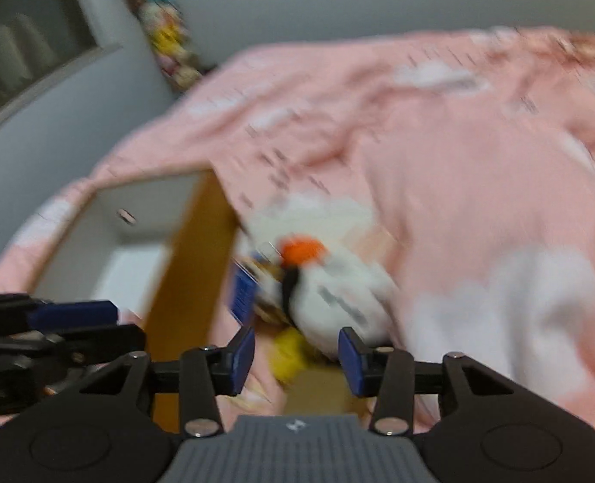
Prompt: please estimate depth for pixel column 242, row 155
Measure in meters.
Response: 0.560

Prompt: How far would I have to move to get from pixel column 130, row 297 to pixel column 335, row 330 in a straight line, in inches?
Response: 12.2

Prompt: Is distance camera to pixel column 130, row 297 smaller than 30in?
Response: yes

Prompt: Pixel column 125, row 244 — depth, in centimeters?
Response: 47.2

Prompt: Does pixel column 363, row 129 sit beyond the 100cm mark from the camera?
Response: no

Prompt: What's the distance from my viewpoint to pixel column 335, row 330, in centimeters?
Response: 21.7

